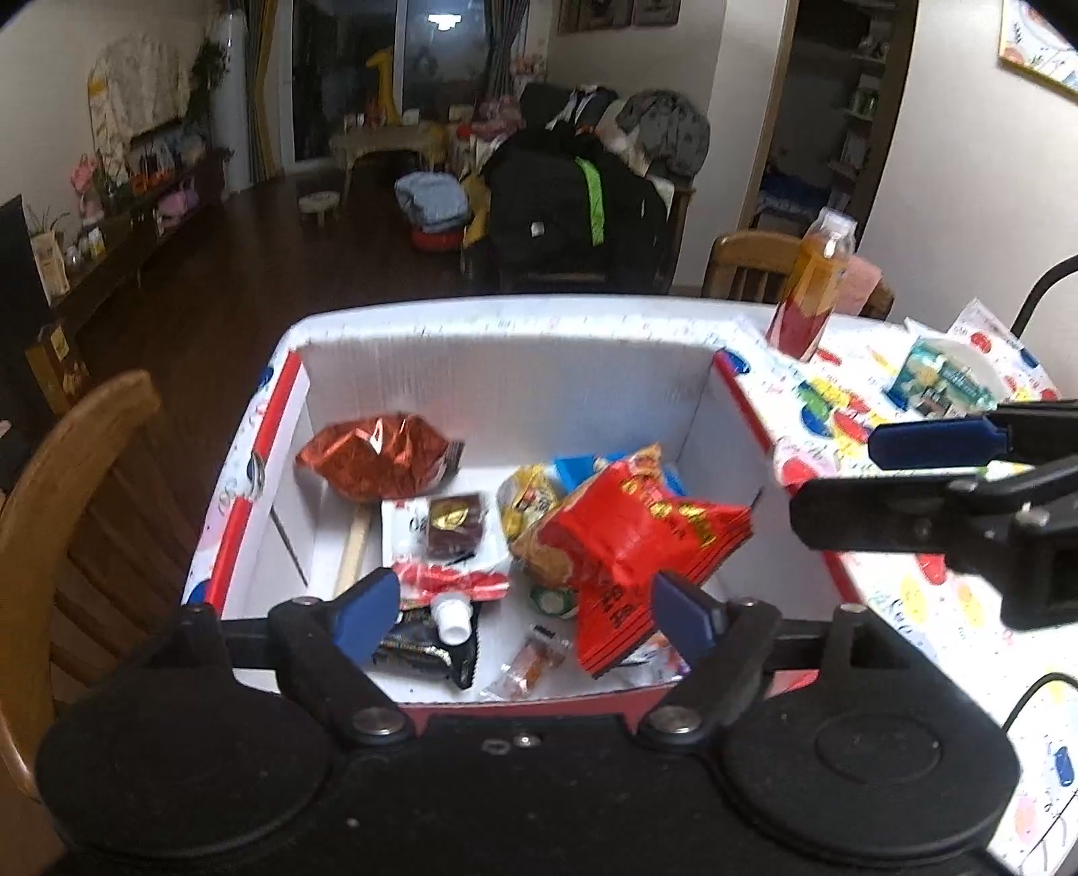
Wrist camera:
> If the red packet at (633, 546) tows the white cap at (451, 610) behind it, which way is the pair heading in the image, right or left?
Right
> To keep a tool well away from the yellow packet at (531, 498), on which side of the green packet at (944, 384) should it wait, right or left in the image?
Right
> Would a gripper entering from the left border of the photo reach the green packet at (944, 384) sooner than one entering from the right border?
No
